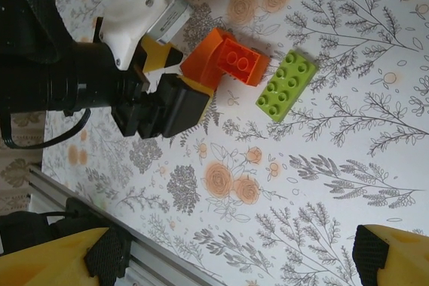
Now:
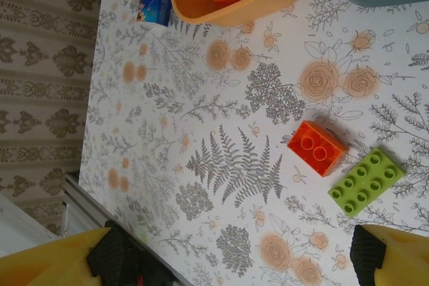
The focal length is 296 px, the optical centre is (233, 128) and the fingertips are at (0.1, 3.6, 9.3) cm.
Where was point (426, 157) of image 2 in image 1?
[333, 49]
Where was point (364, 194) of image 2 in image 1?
[284, 94]
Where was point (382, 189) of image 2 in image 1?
[300, 87]
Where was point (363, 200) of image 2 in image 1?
[283, 99]
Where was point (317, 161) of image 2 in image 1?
[241, 71]
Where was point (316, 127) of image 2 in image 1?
[239, 43]
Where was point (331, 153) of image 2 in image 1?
[252, 60]
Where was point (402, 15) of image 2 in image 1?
out of view
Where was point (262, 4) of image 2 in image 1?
out of view
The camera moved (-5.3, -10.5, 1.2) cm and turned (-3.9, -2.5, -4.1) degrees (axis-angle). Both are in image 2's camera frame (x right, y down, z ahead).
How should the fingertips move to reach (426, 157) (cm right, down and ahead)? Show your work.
In image 1: (333, 49)
Lens distortion: small
With the camera's turn undone = (333, 49) rotated by (3.9, 2.5, 4.1) degrees = (356, 34)
Shift in y = 34 - 157 = -123 px
Pixels from centre = 34 - 128 = -94 px
Depth = (focal length * move down - pixels from centre * move ahead) / shift = (296 * (-10.5) - (-94) * 1.2) / (-123) = (-3108 - (-112.8)) / (-123) = -2995.2 / (-123) = 24.4 cm
Right of the camera: about 16.1 cm
Down from the camera: about 2.4 cm
From the fingertips = (right, down, depth) - fingertips = (16.1, 2.4, 24.4) - (0.1, 3.6, 9.3) = (16.0, -1.2, 15.1) cm
Would the fingertips close on that exact spot? no
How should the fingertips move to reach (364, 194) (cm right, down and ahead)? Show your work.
In image 1: (284, 94)
Lens distortion: small
With the camera's turn undone = (284, 94) rotated by (3.9, 2.5, 4.1) degrees = (301, 77)
Shift in y = 77 - 194 = -117 px
Pixels from centre = 77 - 128 = -51 px
Depth = (focal length * move down - pixels from centre * move ahead) / shift = (296 * (-10.5) - (-51) * 1.2) / (-117) = (-3108 - (-61.2)) / (-117) = -3046.8 / (-117) = 26.0 cm
Right of the camera: about 11.7 cm
Down from the camera: about 5.9 cm
From the fingertips = (right, down, depth) - fingertips = (11.7, 5.9, 26.0) - (0.1, 3.6, 9.3) = (11.6, 2.3, 16.7) cm
Would the fingertips close on that exact spot? no
